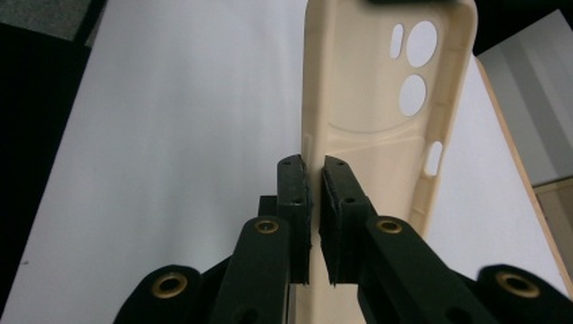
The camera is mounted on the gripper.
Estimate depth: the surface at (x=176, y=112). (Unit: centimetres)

Close to 17 cm.

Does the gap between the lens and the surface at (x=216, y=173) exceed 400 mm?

No

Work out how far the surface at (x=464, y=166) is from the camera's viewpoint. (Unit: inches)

Close to 13 in.

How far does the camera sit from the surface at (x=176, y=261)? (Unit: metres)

I'd estimate 0.14 m.

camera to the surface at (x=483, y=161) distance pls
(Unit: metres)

0.36 m, roughly.

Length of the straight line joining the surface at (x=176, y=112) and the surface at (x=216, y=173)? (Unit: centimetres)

4 cm or so.

